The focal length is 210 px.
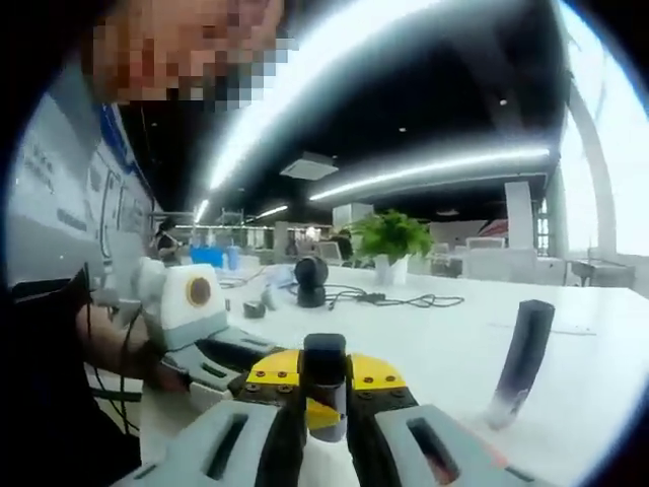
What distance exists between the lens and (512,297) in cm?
54.8

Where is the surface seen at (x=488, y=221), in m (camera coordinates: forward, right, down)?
(4.180, 3.702, -0.719)

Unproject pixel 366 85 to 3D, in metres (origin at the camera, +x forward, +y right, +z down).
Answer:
(1.926, 0.376, -1.916)

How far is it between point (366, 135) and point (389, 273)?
2850 mm

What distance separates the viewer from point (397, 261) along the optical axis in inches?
34.20

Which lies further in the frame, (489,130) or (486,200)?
(486,200)

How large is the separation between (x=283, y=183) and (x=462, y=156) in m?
3.901

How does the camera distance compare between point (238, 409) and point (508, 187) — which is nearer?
point (238, 409)

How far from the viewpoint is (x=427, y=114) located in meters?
2.296

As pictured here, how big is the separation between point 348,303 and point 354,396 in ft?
1.843

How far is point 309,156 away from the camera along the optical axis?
139.24 inches

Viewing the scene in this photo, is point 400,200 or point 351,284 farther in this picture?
point 400,200

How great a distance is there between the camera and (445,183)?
4128 mm

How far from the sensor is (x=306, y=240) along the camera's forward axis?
5.278 m

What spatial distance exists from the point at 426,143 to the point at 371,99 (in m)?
1.365

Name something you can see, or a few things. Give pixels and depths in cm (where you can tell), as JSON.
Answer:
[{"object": "dark tube", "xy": [518, 362]}, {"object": "white table", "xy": [436, 349], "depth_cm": 30.2}]

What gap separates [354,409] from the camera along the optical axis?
0.197 ft

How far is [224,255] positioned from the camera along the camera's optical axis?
4.453ft
